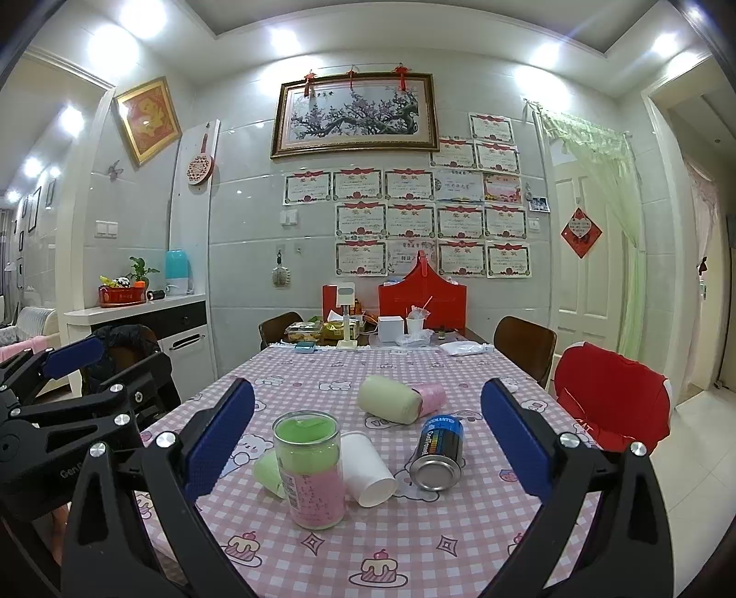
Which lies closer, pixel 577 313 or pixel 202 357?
pixel 202 357

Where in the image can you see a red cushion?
(612, 394)

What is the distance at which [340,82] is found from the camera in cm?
137.9

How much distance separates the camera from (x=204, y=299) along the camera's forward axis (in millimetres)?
1566

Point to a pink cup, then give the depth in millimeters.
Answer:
[432,396], 509 millimeters

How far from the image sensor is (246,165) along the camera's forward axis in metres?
1.501

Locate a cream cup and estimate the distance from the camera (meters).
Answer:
(388, 398), 0.485 meters

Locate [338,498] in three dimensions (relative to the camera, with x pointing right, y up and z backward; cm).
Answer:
(-3.0, -21.1, -24.9)

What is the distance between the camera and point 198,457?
65mm

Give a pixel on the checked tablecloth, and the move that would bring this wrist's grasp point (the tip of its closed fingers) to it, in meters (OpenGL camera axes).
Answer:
(414, 543), offset (0.050, -0.224, -0.090)

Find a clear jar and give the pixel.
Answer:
[311, 468]

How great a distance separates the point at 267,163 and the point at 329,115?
1.543 feet

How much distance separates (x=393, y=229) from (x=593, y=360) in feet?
3.747

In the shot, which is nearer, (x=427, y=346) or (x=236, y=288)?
(x=427, y=346)

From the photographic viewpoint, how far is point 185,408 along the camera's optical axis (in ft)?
1.597

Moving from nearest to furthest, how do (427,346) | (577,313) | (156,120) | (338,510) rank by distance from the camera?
(338,510) → (427,346) → (156,120) → (577,313)

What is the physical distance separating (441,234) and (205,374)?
162.2cm

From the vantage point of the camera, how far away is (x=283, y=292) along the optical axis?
61.28 inches

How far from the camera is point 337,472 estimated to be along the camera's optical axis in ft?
0.817

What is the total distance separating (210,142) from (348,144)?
95.3 cm

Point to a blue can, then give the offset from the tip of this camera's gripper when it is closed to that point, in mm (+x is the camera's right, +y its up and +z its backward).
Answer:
(439,452), offset (87, -149, -174)

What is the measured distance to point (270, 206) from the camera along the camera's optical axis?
1515 millimetres

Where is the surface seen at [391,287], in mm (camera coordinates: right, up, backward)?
(115, 61, -1316)
